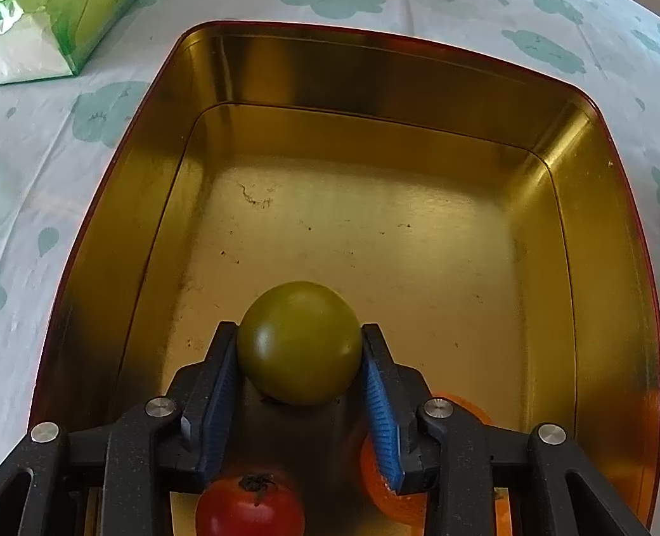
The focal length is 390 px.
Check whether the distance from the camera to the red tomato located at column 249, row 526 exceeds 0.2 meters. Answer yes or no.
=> No
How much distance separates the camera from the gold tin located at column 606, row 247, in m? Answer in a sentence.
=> Relative to the camera, the gold tin located at column 606, row 247 sits at a depth of 0.126 meters.
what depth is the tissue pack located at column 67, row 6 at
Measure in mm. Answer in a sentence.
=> The tissue pack located at column 67, row 6 has a depth from the camera of 141 millimeters.
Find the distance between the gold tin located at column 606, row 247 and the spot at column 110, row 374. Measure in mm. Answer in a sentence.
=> Measured point to point, the gold tin located at column 606, row 247 and the spot at column 110, row 374 are 188 millimeters apart.
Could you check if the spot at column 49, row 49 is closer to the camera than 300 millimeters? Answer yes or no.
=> Yes
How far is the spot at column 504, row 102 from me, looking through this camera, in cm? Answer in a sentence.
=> The spot at column 504, row 102 lies at roughly 14.6 centimeters from the camera.
